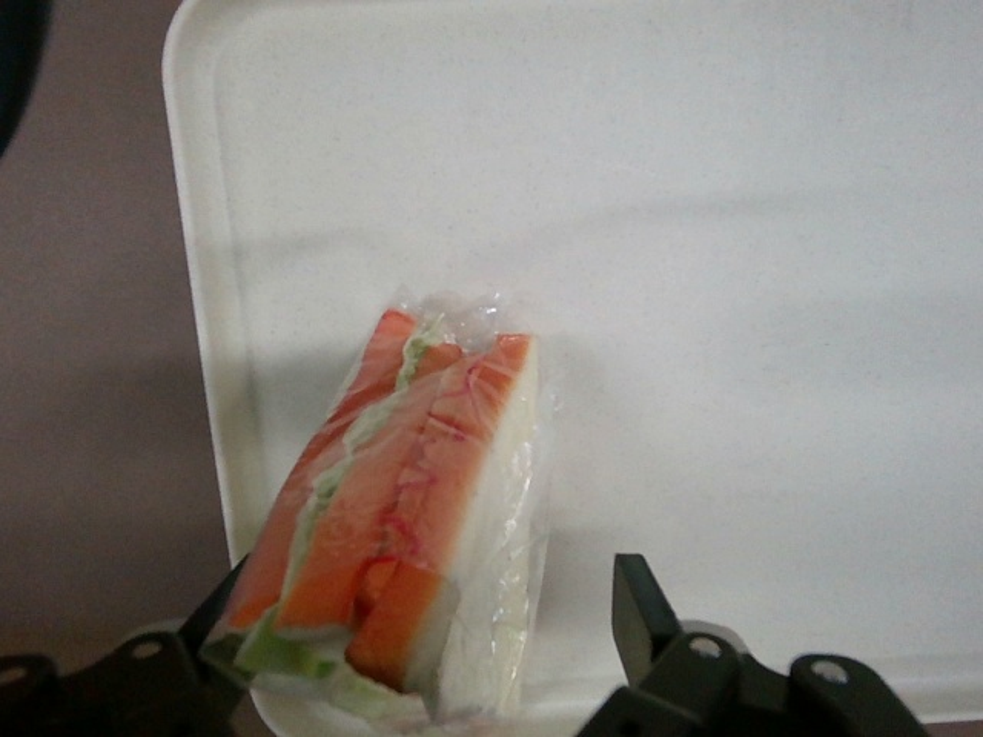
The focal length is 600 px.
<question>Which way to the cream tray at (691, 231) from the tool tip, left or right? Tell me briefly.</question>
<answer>Right, I think.</answer>
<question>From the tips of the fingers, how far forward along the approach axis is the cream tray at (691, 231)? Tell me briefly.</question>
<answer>About 5.2 cm.</answer>
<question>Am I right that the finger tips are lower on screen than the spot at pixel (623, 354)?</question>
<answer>Yes.</answer>
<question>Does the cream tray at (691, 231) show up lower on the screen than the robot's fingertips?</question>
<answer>No.</answer>
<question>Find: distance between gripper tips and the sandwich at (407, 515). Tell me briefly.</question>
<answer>About 4.4 cm straight-line.</answer>
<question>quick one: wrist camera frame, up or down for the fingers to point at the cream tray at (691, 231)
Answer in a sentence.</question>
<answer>Shift up, then it points at the cream tray at (691, 231).</answer>
